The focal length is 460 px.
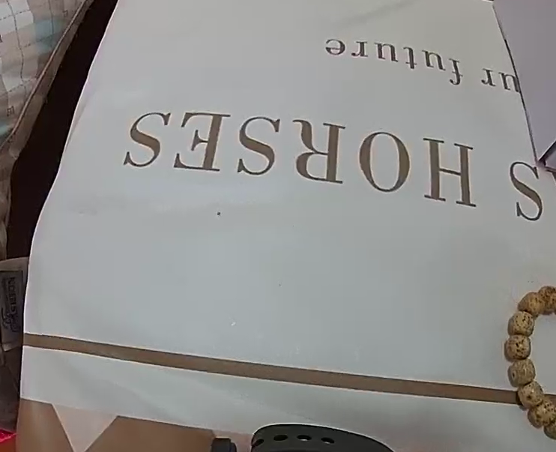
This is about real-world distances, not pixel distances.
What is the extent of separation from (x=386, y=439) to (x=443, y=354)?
0.119 feet

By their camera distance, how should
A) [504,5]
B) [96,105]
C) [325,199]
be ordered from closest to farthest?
[325,199] → [96,105] → [504,5]

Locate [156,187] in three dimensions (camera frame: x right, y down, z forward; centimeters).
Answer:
(-4.7, -1.6, 17.6)

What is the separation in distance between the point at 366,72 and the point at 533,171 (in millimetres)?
86

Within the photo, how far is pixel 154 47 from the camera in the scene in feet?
0.688

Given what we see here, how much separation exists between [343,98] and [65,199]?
12.3 cm

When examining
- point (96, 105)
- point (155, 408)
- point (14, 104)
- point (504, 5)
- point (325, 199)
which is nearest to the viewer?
point (155, 408)

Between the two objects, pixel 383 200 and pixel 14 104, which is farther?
pixel 14 104

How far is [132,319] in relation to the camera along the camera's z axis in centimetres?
15.4

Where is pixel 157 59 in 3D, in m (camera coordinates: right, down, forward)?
(-0.055, -0.082, 0.206)

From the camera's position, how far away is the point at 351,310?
15.6 cm

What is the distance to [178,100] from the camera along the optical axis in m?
0.195

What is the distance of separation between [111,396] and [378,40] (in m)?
0.197

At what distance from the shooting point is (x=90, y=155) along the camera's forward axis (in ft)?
0.602

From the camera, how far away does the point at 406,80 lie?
0.660ft

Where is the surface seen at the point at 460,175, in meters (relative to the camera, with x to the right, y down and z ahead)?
(0.075, -0.024, 0.181)

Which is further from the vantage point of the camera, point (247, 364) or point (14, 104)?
point (14, 104)

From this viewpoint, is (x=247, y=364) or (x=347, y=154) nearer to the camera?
(x=247, y=364)

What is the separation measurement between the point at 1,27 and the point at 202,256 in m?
0.214

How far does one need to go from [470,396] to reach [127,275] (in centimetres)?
13.1

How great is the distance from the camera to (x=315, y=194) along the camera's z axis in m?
0.175

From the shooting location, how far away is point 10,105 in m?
0.240

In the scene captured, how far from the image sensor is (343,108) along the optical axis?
0.633ft
